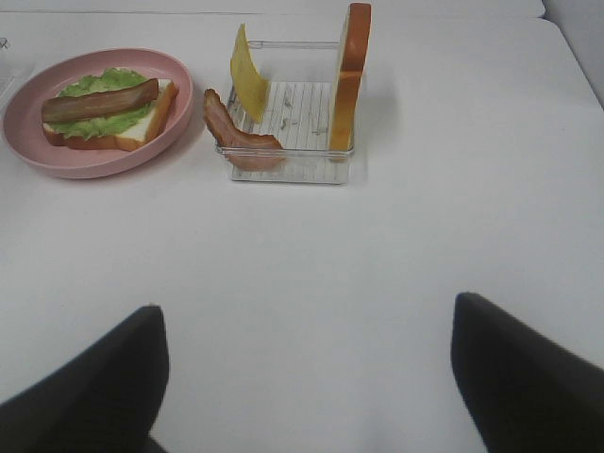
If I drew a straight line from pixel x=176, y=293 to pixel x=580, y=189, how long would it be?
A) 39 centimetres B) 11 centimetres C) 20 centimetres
A
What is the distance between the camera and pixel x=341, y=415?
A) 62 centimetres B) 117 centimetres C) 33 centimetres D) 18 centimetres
C
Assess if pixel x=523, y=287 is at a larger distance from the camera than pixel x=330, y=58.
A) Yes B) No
B
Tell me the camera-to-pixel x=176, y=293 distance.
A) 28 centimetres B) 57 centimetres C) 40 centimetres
C
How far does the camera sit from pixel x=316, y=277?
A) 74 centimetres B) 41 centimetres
B
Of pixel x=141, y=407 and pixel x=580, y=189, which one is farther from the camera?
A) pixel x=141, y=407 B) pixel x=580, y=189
B
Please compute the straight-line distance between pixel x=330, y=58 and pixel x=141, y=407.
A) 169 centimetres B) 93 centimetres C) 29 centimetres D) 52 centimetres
D
